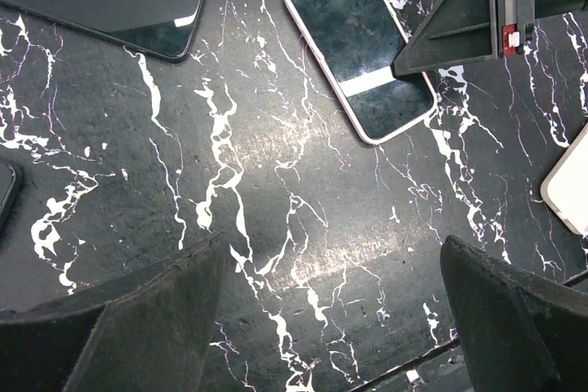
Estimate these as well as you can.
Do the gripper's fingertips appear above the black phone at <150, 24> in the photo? No.
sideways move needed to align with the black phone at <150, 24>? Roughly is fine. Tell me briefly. Around 14 cm left.
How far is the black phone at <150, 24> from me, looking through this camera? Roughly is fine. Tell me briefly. The black phone at <150, 24> sits about 26 cm away.
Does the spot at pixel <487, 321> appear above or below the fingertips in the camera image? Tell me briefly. In the camera image, the spot at pixel <487, 321> is below the fingertips.
